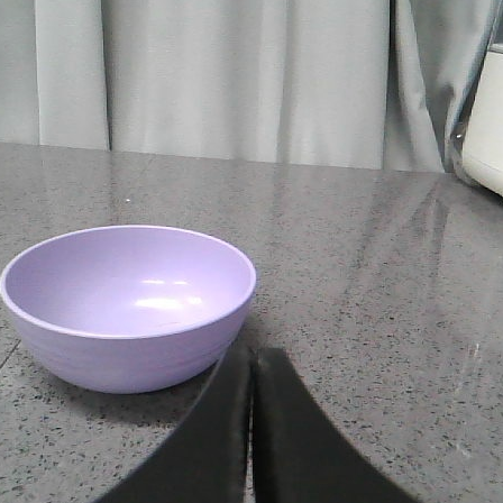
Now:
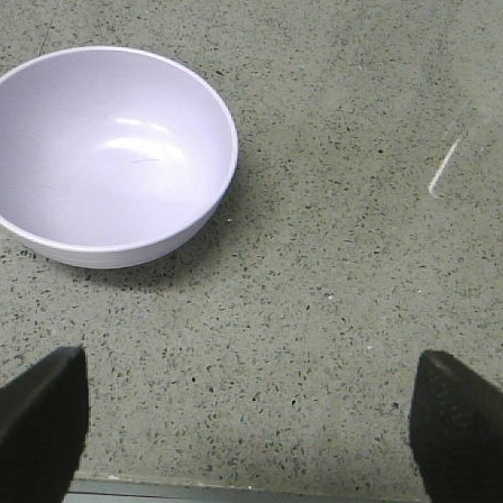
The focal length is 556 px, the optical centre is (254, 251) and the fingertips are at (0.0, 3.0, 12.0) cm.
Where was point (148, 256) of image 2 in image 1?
[173, 366]
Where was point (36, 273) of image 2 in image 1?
[48, 413]
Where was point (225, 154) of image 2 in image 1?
[242, 281]
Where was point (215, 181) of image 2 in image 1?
[234, 296]
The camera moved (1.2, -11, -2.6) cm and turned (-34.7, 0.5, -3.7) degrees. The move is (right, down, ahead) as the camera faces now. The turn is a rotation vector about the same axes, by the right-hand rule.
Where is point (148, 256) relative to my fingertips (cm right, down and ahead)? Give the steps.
Same point in image 1: (173, 366)
Lens distortion: small
With the camera's turn undone = (173, 366) rotated by (34.7, -0.5, 3.7) degrees = (166, 9)
Shift in y = 9 - 256 = -247 px
Pixels from centre = 9 - 251 = -242 px
Depth = (focal length · move down - pixels from centre · move ahead) / shift = (556 · (-11) - (-242) · (-2.6)) / (-247) = (-6116 - 629.2) / (-247) = -6745.2 / (-247) = 27.3 cm
Right of the camera = (x - centre x) · depth / focal length = (148 - 254) · 27.3 / 556 = -5.2 cm
Down from the camera = (y - centre y) · depth / focal length = (256 - 251) · 27.3 / 556 = 0.2 cm
Offset = (right, down, depth) - fingertips = (-5.2, 0.2, 27.3) - (0.0, 3.0, 12.0) = (-5.2, -2.8, 15.3) cm
Between the fingers? no
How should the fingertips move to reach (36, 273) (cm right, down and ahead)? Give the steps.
Same point in image 1: (48, 413)
Lens distortion: small
With the camera's turn undone = (48, 413) rotated by (34.7, -0.5, 3.7) degrees = (39, 51)
Shift in y = 51 - 273 = -222 px
Pixels from centre = 51 - 251 = -200 px
Depth = (focal length · move down - pixels from centre · move ahead) / shift = (556 · (-11) - (-200) · (-2.6)) / (-222) = (-6116 - 520) / (-222) = -6636 / (-222) = 29.9 cm
Right of the camera = (x - centre x) · depth / focal length = (36 - 254) · 29.9 / 556 = -11.7 cm
Down from the camera = (y - centre y) · depth / focal length = (273 - 251) · 29.9 / 556 = 1.2 cm
Offset = (right, down, depth) - fingertips = (-11.7, 1.2, 29.9) - (0.0, 3.0, 12.0) = (-11.7, -1.8, 17.9) cm
Between the fingers? no
